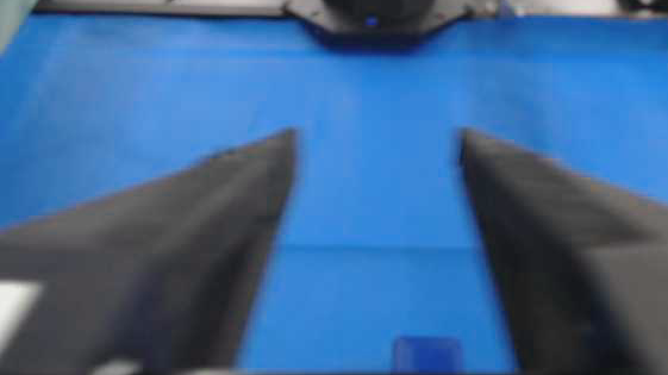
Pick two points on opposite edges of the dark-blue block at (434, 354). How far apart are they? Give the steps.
Real span ≈ 3.5 cm
Opposite edges: (393, 354), (461, 354)
Apparent span = 461 − 393 = 68 px
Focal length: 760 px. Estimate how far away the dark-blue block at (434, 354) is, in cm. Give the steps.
Distance = focal length × real span ÷ apparent span = 760 × 3.5 ÷ 68 = 39.1 cm
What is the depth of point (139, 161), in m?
0.591
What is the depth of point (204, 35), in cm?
75.0
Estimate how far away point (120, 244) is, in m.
0.095
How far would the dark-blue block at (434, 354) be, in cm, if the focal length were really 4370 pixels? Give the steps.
Distance = focal length × real span ÷ apparent span = 4370 × 3.5 ÷ 68 = 224.9 cm
